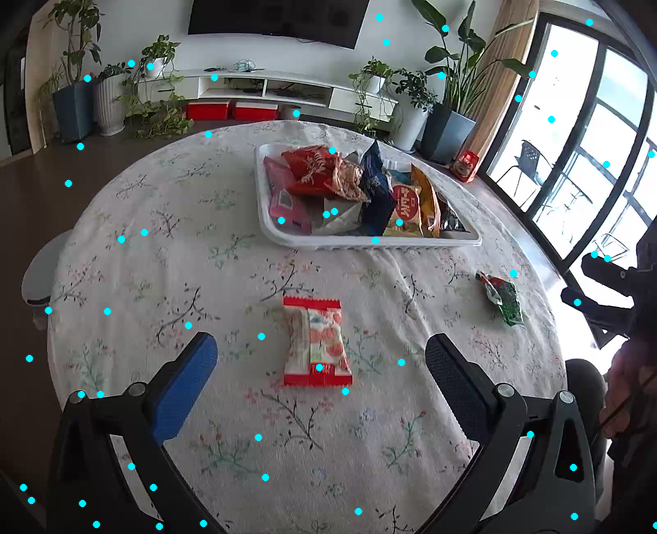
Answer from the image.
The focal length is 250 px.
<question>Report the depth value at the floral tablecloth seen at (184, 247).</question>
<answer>0.208 meters</answer>
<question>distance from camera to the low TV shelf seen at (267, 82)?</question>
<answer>1.556 meters</answer>
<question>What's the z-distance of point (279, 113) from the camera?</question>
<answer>1.741 meters</answer>
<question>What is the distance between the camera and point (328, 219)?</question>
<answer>0.232 meters</answer>
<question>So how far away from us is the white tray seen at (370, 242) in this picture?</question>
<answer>0.223 meters</answer>
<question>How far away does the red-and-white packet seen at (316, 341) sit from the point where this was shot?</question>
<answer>0.162 meters</answer>
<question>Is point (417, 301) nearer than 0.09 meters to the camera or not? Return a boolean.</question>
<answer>false</answer>
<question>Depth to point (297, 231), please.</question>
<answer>0.236 meters</answer>
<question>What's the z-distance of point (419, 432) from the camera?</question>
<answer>0.141 meters</answer>
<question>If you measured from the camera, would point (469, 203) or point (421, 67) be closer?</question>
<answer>point (469, 203)</answer>
